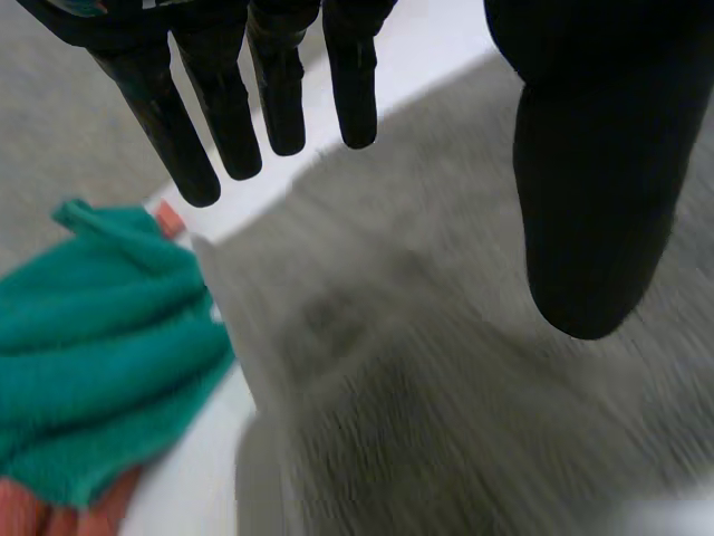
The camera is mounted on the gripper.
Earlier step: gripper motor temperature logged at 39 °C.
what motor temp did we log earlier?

The gripper motor temperature was logged at 39 °C.

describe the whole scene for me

A black robotic hand comes in from the top of the frame, above a large, creased grey cloth on a white surface. A crumpled green cloth lies to the left, with some reddish material showing near it. The image is a bit blurry, and a greyish floor-like area is visible at the upper left.

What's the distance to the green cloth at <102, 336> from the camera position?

Approximately 10.3 in.

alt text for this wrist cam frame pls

Black robotic fingers reach over a rumpled grey fabric, with other cloth lying nearby on a white surface.

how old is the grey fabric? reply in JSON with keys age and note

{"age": null, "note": "can't tell the fabric's age from a photo"}

